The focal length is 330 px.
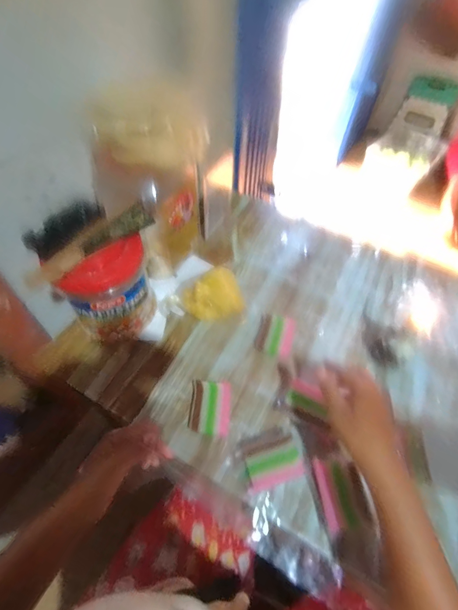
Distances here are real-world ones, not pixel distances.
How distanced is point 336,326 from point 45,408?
2.273 ft

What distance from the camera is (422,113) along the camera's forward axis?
2.18 m

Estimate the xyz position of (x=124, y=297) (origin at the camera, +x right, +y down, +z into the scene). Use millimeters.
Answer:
(-161, -11, 502)

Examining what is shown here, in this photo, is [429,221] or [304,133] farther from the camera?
[304,133]

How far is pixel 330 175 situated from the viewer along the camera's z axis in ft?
8.03

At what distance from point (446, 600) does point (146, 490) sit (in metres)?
0.54

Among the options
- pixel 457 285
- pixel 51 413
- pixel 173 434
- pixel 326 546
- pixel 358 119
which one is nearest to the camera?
pixel 326 546

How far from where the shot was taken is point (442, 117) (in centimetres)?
212.8

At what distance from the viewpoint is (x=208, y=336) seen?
581 millimetres

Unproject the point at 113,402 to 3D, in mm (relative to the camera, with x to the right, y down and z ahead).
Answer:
(-179, 151, 505)

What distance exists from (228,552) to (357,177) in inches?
98.84

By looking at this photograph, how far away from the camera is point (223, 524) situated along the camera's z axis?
0.54 meters

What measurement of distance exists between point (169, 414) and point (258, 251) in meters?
0.39

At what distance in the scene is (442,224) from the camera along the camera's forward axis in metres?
1.76

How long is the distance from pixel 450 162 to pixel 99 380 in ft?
8.43

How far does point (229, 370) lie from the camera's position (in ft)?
1.80

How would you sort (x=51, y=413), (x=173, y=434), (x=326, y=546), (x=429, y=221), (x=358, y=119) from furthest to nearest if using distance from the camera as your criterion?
(x=358, y=119), (x=429, y=221), (x=51, y=413), (x=173, y=434), (x=326, y=546)

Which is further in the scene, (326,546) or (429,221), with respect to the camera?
(429,221)

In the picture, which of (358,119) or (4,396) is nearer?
(4,396)

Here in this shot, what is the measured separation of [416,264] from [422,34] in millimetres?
2039

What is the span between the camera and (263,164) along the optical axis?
1092 millimetres

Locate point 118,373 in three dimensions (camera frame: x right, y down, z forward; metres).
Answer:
(-0.181, 0.112, 0.534)

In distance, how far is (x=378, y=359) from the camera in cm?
53.3
